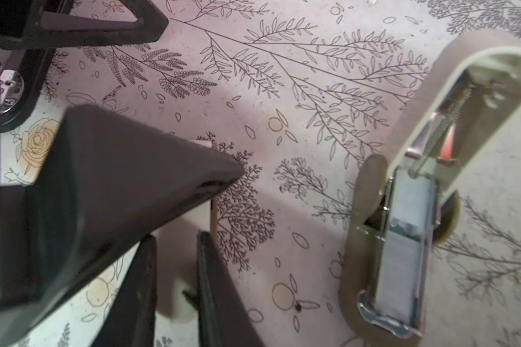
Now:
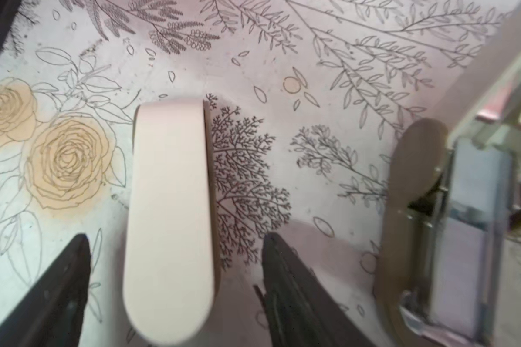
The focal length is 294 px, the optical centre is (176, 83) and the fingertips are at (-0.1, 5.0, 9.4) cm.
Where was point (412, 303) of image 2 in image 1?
[365, 299]
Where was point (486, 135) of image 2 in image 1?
[418, 167]
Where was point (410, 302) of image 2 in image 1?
[364, 298]
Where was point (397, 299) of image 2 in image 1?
[355, 297]
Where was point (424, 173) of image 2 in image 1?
[372, 197]
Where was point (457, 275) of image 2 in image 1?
[398, 277]
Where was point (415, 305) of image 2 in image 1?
[367, 301]
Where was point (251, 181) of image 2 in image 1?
[243, 204]
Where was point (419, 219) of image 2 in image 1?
[372, 233]
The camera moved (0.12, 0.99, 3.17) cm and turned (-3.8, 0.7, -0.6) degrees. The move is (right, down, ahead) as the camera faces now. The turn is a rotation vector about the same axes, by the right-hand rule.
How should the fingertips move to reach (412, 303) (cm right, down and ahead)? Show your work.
Match in image 1: (365, 299)
Lens distortion: small
Without the rotation = (365, 299) rotated by (3.8, -0.7, 0.6) degrees = (350, 271)
Shift in x = 350 - 412 = -62 px
Pixels from centre = 350 - 176 = 174 px
Depth = (focal length * move right - pixels from centre * move ahead) / shift = (294 * 0.12 - 174 * 3.17) / (-62) = (35.28 - 551.58) / (-62) = -516.3 / (-62) = 8.3 cm
Right of the camera ≈ 6.7 cm
Down from the camera ≈ 5.9 cm
Offset = (right, down, depth) - fingertips = (6.7, 5.9, 8.3) - (-0.1, 5.0, 9.4) = (6.8, 0.9, -1.1) cm
Between the fingers? no
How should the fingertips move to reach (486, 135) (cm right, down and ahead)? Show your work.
Match in image 1: (418, 167)
Lens distortion: small
Without the rotation = (418, 167) rotated by (3.8, -0.7, 0.6) degrees = (407, 148)
Shift in x = 407 - 486 = -79 px
Pixels from centre = 407 - 176 = 231 px
Depth = (focal length * move right - pixels from centre * move ahead) / shift = (294 * 0.12 - 231 * 3.17) / (-79) = (35.28 - 732.27) / (-79) = -696.99 / (-79) = 8.8 cm
Right of the camera = (x - centre x) * depth / focal length = (486 - 176) * 8.8 / 294 = 9.3 cm
Down from the camera = (y - centre y) * depth / focal length = (135 - 83) * 8.8 / 294 = 1.6 cm
Offset = (right, down, depth) - fingertips = (9.3, 1.6, 8.8) - (-0.1, 5.0, 9.4) = (9.4, -3.4, -0.6) cm
Between the fingers? no
